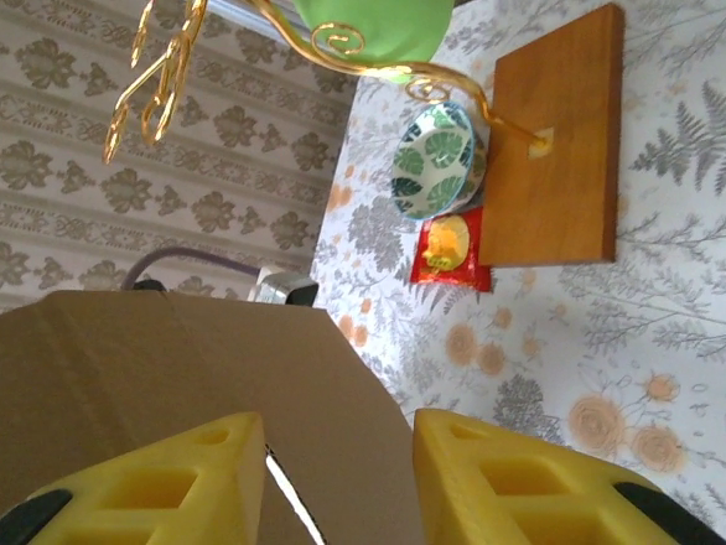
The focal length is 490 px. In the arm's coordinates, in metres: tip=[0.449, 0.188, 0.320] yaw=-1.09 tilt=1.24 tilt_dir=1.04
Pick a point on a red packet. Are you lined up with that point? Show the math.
Red packet: pixel (447, 252)
Going straight down, the gripper lands: right of the image
Gap right in the image ~ -0.224 m
Gap up in the image ~ 0.215 m
Image right, in the arm's axes = (cos(yaw), sin(yaw)) = (cos(-1.09), sin(-1.09)) = (0.462, -0.887)
Image up, in the arm's axes = (-sin(yaw), cos(yaw)) = (0.887, 0.462)
Move = gap right * image right + gap up * image up = -0.224 * (0.462, -0.887) + 0.215 * (0.887, 0.462) = (0.087, 0.298) m
New position = tip + move = (0.449, 0.188) + (0.087, 0.298) = (0.536, 0.486) m
Distance to move = sqrt(0.087**2 + 0.298**2) = 0.310 m
Lined up (within 0.02 m)? 0.310 >= 0.02, so no
